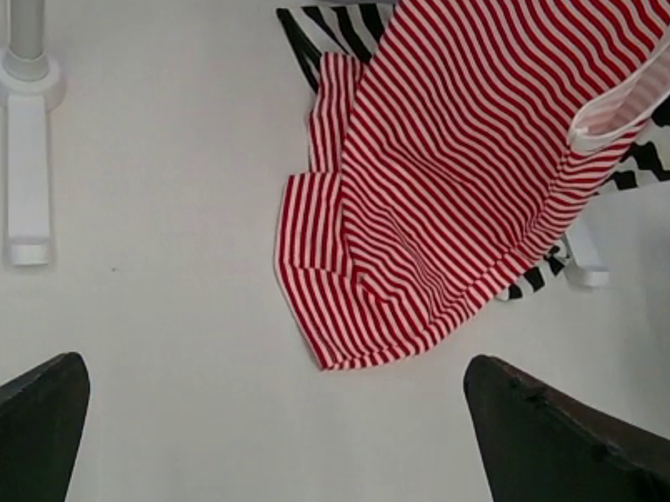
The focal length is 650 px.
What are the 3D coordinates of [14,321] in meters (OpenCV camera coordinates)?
(-0.228, 0.049, 0.444)

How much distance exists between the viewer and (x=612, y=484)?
8.9cm

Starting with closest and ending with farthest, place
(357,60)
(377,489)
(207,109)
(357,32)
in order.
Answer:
(377,489) → (207,109) → (357,60) → (357,32)

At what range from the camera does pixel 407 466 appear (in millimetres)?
490

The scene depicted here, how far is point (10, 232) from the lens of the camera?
0.457m

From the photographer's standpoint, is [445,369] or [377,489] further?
[445,369]

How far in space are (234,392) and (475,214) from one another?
26.9 cm

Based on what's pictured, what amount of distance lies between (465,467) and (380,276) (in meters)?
0.168

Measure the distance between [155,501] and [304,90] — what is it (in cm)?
42.3

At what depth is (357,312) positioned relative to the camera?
20.99 inches

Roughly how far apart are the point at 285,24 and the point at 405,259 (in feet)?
1.014

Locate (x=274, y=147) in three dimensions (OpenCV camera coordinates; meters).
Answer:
(-0.058, -0.096, 0.614)

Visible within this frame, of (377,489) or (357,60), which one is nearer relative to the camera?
(377,489)

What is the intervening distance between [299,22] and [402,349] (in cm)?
38.4

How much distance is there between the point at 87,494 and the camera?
402mm

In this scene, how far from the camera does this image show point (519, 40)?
50.5 cm

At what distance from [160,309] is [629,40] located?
37.1 centimetres

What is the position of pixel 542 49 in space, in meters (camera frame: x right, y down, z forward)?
(0.150, -0.146, 0.490)

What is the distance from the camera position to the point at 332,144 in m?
0.631

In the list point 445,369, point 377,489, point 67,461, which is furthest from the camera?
point 445,369

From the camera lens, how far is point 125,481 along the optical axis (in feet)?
1.358

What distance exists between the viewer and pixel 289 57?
0.688 meters
